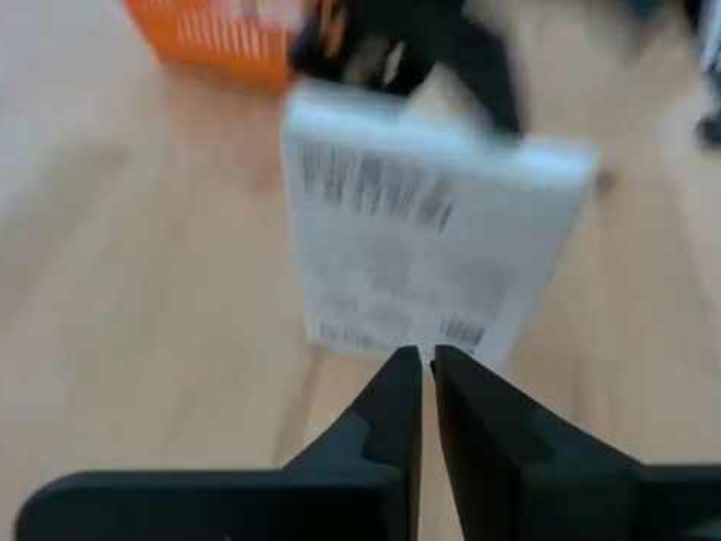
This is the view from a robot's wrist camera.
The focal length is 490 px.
Question: Need depth of the point at (603, 38) from the camera. In inches, please. Round it. Spell it out.
Answer: fifteen inches

Question: What's the camera's distance to the point at (592, 417), in inches? Round it. Spell it out.
Answer: eight inches

Question: By what amount is the point at (535, 83) deeper than the point at (29, 459), in inches? Round it. Spell it out.
Answer: six inches

Question: depth from camera for the point at (616, 293)
In inches, please. Round it. Spell it out.
Answer: nine inches

Question: What depth does the camera see the point at (65, 129) at, in inches? Round it. Spell it out.
Answer: thirteen inches

Question: depth of the point at (621, 429)
In inches, please. Round it. Spell it out.
Answer: eight inches

